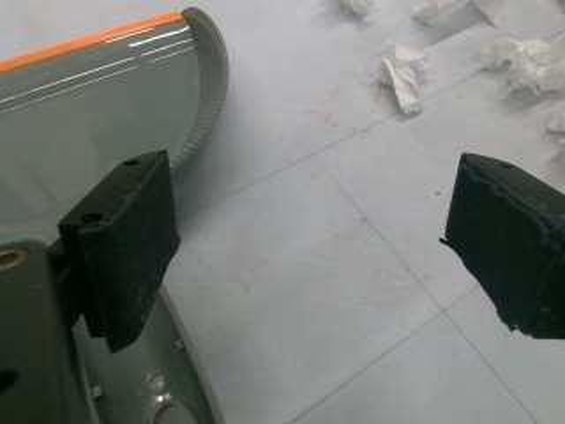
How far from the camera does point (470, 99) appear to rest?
0.211 m

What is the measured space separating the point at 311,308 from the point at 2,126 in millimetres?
179

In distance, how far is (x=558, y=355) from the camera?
142 millimetres

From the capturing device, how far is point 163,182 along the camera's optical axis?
0.328 ft

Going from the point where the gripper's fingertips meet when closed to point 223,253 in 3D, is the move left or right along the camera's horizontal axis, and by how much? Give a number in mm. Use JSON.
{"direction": "left", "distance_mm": 32}

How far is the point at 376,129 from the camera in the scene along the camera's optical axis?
19.9 cm

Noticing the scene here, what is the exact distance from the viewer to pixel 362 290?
0.510 feet

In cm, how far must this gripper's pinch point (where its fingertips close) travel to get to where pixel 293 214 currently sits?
6.6

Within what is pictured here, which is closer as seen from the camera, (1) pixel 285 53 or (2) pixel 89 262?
(2) pixel 89 262

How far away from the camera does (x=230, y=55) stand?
0.747ft

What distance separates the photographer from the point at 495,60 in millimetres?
222

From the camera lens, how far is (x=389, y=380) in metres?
0.138

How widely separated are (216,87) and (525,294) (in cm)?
16.4

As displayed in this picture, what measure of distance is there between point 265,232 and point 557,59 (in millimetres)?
193

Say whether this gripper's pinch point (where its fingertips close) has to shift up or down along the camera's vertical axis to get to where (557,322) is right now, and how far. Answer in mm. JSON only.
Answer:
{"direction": "down", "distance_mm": 27}

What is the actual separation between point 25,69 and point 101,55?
0.134 ft

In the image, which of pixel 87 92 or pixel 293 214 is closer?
pixel 293 214

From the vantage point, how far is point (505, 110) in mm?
207

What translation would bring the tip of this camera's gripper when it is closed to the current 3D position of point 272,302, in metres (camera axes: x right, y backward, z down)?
(-0.011, -0.045, 0.041)

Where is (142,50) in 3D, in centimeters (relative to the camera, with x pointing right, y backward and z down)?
(-8.1, -22.3, -9.4)

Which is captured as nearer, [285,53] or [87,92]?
[87,92]

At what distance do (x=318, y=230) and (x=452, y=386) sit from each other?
0.079 metres

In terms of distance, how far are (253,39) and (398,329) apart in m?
0.186

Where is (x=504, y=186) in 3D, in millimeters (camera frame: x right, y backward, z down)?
(50, -85, -6)

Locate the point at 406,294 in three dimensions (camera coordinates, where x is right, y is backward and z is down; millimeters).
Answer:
(51, -155, 33)

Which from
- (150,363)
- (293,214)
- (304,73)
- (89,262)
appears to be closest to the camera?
(89,262)

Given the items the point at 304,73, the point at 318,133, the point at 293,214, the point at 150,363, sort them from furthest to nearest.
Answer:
1. the point at 304,73
2. the point at 318,133
3. the point at 293,214
4. the point at 150,363
